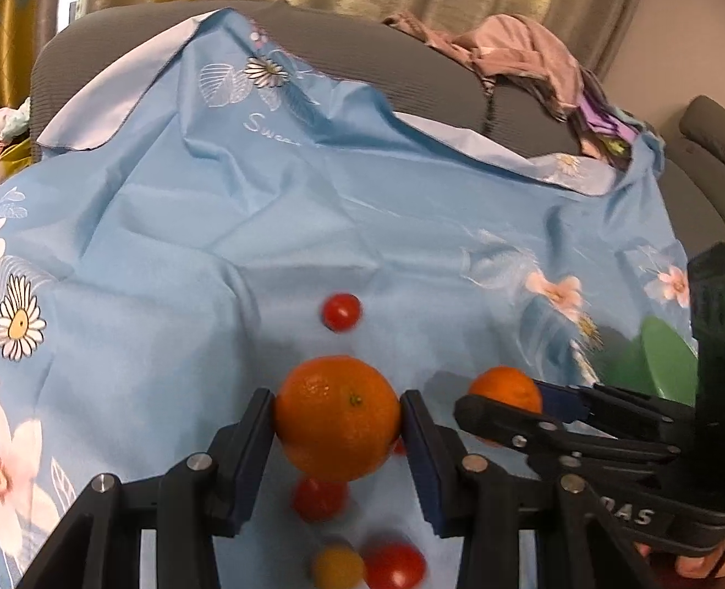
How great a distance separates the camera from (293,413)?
9.9 centimetres

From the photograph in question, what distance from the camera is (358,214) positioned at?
321 millimetres

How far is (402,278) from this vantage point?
0.864 feet

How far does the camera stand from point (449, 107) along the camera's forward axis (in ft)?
1.607

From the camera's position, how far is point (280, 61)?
12.99 inches

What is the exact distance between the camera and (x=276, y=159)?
1.132 feet

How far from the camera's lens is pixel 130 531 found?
2.02 inches

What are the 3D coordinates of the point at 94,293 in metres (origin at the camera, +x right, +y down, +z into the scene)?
(-0.173, -0.003, 0.169)

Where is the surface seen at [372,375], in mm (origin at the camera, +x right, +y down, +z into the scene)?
(3, 27, 108)

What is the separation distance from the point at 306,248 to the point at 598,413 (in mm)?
217

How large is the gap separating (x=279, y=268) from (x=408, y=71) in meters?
0.420

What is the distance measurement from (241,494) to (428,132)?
0.523 metres

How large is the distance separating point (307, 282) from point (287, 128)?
0.964 feet

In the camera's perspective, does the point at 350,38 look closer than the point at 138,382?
No

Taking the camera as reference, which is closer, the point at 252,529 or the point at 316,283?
the point at 252,529

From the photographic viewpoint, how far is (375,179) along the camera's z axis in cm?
40.0

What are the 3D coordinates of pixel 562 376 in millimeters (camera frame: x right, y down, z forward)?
(178, 70, 255)

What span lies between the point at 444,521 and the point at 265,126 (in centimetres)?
46.1

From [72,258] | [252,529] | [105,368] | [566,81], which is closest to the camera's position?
[252,529]

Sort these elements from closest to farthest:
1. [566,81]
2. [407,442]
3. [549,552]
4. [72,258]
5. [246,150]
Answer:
1. [549,552]
2. [407,442]
3. [72,258]
4. [246,150]
5. [566,81]

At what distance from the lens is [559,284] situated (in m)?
0.343

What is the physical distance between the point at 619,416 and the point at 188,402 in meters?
0.226

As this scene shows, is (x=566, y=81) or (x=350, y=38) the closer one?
(x=350, y=38)
